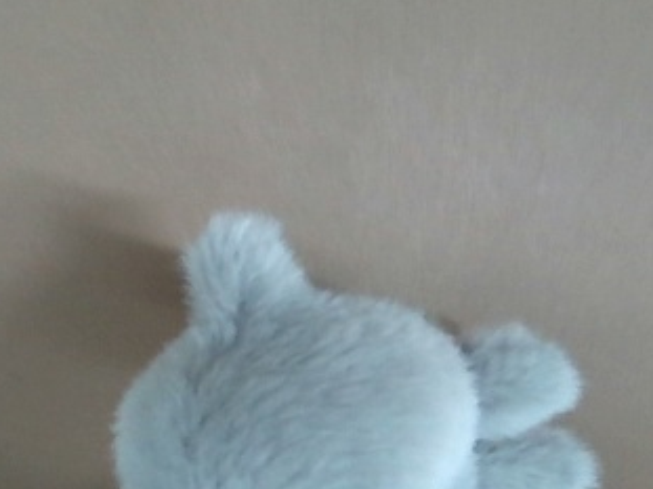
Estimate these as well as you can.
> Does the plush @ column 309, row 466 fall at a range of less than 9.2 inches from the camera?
Yes.
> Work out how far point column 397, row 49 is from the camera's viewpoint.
Roughly 8.5 inches.
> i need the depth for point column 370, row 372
Somewhere near 5.4 inches.
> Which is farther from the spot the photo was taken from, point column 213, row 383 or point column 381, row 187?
That's point column 381, row 187.
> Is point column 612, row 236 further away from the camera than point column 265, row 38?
Yes.
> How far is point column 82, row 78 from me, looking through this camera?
About 7.6 inches.
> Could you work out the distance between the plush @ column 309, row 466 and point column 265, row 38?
4.6 inches or so.
